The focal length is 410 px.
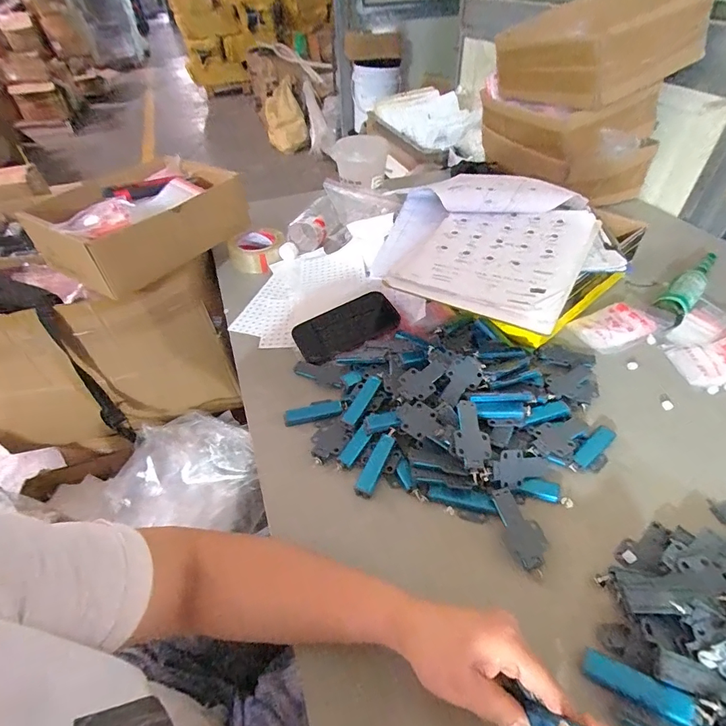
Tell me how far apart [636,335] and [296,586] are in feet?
1.963

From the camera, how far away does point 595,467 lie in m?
0.488

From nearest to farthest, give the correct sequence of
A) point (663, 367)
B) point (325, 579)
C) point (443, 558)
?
1. point (325, 579)
2. point (443, 558)
3. point (663, 367)

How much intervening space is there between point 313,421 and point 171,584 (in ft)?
0.815

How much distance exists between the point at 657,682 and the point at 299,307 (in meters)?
0.630

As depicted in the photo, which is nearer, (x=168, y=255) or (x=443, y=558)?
(x=443, y=558)

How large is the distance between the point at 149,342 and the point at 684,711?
852mm

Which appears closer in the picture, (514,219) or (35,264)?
(514,219)

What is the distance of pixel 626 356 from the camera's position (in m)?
0.620

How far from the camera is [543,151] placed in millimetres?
932

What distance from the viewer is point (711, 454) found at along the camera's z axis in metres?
0.504

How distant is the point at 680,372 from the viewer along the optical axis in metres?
0.590

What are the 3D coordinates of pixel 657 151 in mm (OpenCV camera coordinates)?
(671, -482, 941)

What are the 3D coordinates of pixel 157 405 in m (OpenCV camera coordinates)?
(-0.456, 0.094, 0.915)

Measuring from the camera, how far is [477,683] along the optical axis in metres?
0.293

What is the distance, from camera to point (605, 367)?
2.008 feet

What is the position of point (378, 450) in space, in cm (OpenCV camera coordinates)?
(1.9, 10.5, 49.6)

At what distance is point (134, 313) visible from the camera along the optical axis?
723 millimetres

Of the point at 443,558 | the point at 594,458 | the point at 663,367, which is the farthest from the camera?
the point at 663,367

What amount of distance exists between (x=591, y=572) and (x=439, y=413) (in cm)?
21.8

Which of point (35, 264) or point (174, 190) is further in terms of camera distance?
point (35, 264)

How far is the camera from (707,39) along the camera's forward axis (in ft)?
2.587

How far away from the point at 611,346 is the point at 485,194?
0.317 m
